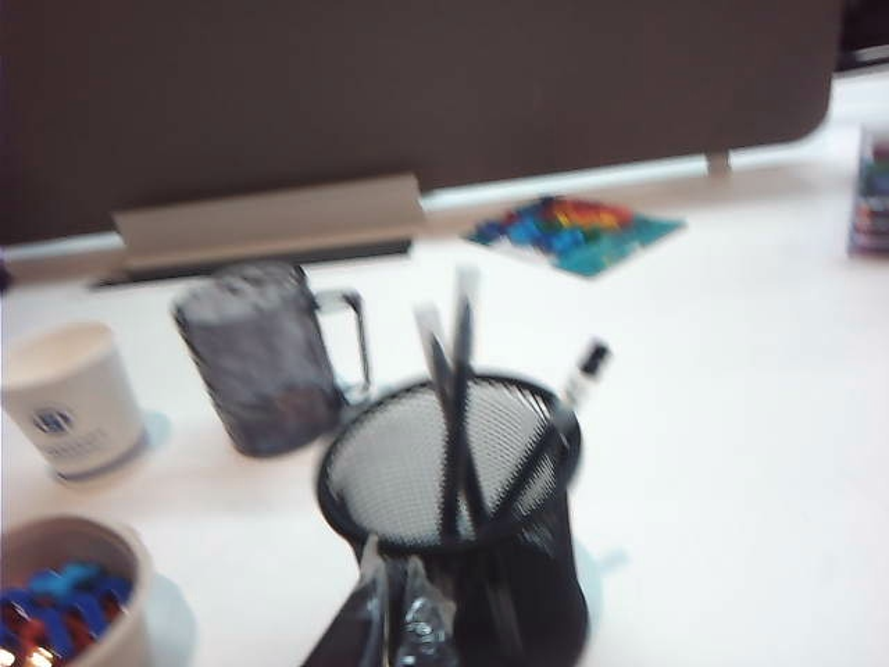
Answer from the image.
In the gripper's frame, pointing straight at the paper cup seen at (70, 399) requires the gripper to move down.
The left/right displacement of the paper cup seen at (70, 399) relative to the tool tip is 0.21 meters left.
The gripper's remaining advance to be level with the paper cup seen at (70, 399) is 0.21 meters.
